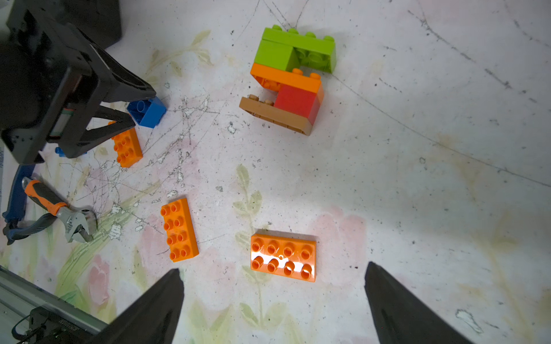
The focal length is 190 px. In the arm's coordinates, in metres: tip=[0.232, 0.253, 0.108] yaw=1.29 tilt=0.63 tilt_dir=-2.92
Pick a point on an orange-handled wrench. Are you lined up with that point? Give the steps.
Orange-handled wrench: at (56, 208)
Going straight down, the gripper lands at: (307, 233)
Error right in the picture ≈ -0.391 m
Error up in the picture ≈ 0.007 m
Picture right, in the arm's axes = (cos(yaw), sin(yaw)) = (cos(1.29), sin(1.29)) = (0.277, 0.961)
Picture up, in the arm's axes = (-sin(yaw), cos(yaw)) = (-0.961, 0.277)
Move = error right × picture right + error up × picture up = -0.391 × (0.277, 0.961) + 0.007 × (-0.961, 0.277) = (-0.115, -0.374) m
Target = tip + move = (0.232, 0.253) + (-0.115, -0.374) = (0.117, -0.121) m
Distance to move = √((-0.115)² + (-0.374)²) = 0.391 m
Lined up (within 0.02 m)? 0.391 ≥ 0.02, so no
